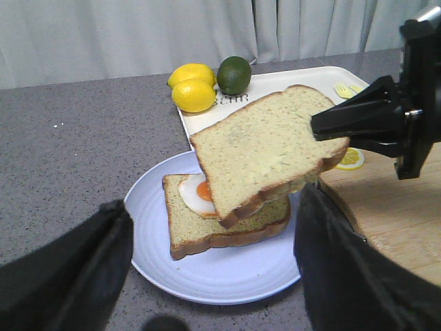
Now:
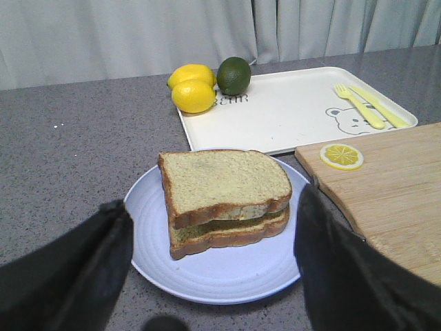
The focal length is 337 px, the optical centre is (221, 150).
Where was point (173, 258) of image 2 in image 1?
[174, 259]
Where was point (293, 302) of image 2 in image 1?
[294, 302]
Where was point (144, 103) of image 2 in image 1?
[144, 102]
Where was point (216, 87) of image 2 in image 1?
[216, 87]
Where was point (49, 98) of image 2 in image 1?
[49, 97]
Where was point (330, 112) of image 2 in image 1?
hidden
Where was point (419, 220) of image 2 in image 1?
[420, 220]
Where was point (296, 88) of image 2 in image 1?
hidden
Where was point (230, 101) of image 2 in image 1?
[230, 100]
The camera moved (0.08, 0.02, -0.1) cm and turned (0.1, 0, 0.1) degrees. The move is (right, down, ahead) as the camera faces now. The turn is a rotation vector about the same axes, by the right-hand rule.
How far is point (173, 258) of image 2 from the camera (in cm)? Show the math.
In image 1: (174, 259)
Lens distortion: small
With the camera's turn undone = (174, 259) rotated by (-0.1, 0, -0.1) degrees = (174, 260)
Parallax in y = 260 - 258 = 2 px, too small to triangulate
Depth by eye ≈ 34.6 cm
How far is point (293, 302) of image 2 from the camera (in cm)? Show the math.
In image 1: (294, 302)
Lens distortion: small
With the camera's turn undone = (294, 302) rotated by (-0.1, 0, -0.1) degrees = (294, 303)
Parallax in x = 294 - 293 = 1 px, too small to triangulate
Depth by eye ≈ 31.9 cm
